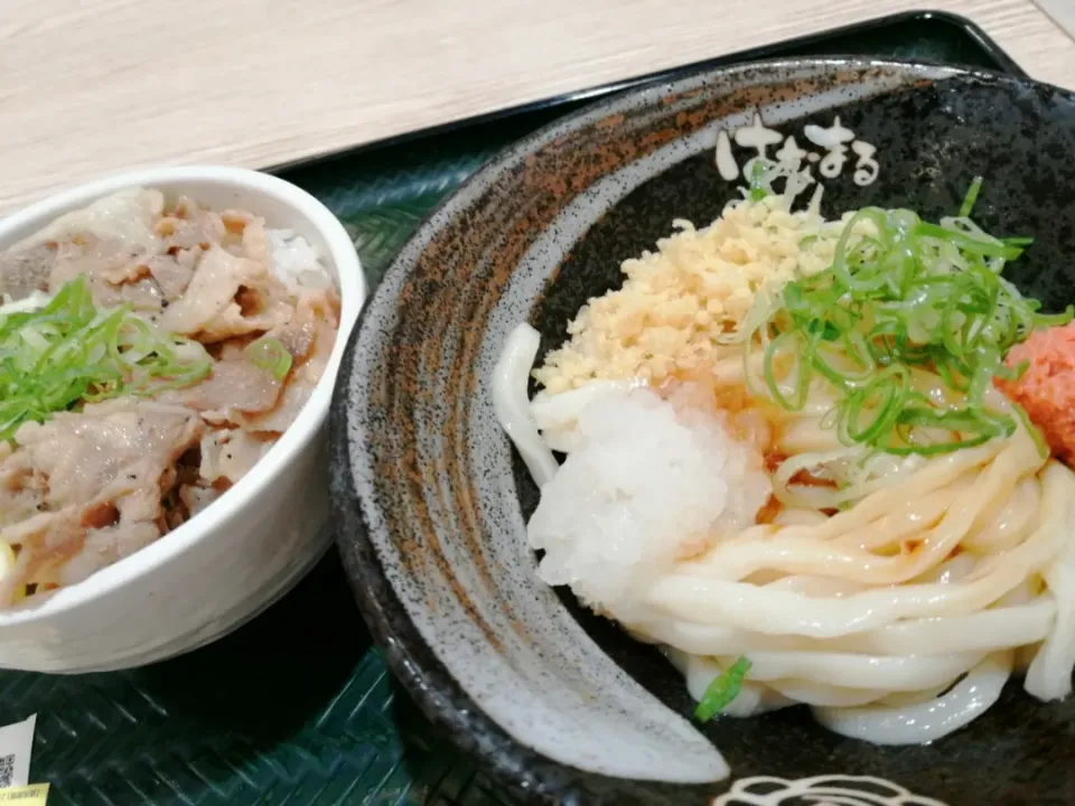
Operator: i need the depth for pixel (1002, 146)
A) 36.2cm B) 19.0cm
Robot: A)
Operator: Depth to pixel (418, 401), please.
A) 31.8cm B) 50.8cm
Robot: A)
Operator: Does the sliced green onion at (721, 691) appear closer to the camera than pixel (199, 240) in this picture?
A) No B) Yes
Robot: B)
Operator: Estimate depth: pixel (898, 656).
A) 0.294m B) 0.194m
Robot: A)
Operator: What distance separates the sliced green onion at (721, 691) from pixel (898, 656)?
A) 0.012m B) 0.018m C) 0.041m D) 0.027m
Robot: C)
